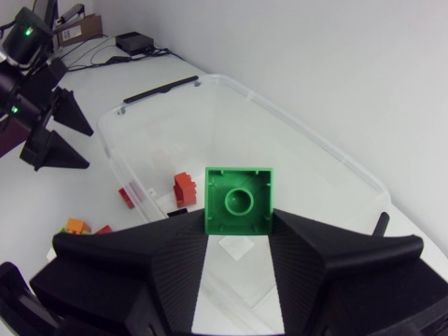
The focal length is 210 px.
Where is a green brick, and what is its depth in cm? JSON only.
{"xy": [238, 187], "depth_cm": 10.5}
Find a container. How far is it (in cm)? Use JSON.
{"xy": [201, 126], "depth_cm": 31.8}
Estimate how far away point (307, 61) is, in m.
0.438
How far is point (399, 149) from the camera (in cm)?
36.7
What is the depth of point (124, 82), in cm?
57.8
